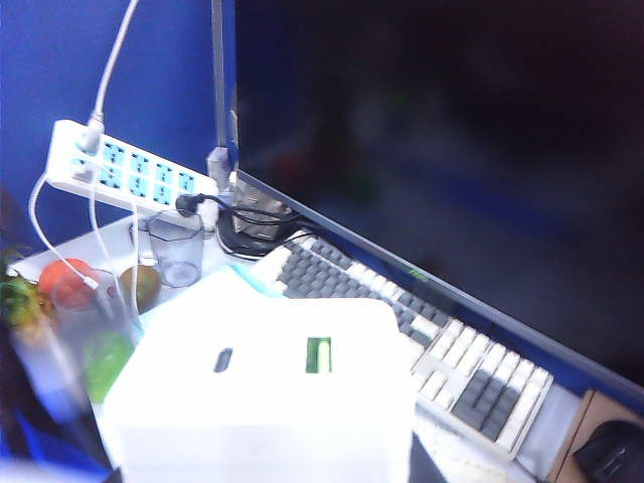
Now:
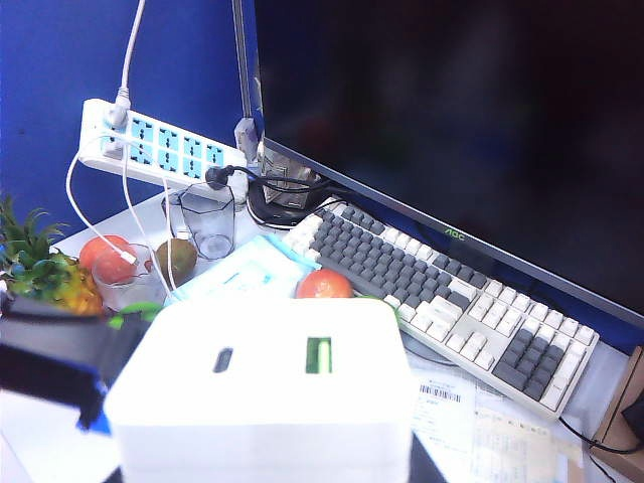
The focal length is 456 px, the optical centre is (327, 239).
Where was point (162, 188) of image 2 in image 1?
[130, 213]
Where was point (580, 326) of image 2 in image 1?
[535, 368]
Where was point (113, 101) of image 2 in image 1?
[85, 123]
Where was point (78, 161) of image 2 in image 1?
[46, 183]
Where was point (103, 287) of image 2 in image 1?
[62, 312]
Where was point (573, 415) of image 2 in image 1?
[527, 456]
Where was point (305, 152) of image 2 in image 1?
[276, 185]
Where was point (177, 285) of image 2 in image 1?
[140, 312]
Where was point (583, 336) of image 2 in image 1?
[538, 378]
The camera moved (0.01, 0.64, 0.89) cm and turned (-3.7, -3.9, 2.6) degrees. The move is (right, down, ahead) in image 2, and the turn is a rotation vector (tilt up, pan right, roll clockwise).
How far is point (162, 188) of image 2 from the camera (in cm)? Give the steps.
In image 1: (130, 213)
Lens distortion: small
With the camera's turn undone = (130, 213) rotated by (3.7, 3.9, -2.6) degrees = (163, 192)
Parallax in y = 192 - 188 = 4 px, too small to triangulate
Depth by eye: about 85.6 cm
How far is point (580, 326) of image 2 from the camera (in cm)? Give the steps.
In image 1: (535, 368)
Lens distortion: small
With the camera's turn undone = (535, 368) rotated by (3.7, 3.9, -2.6) degrees = (575, 330)
Parallax in x = 575 - 580 = -5 px, too small to triangulate
Depth by eye: about 59.0 cm
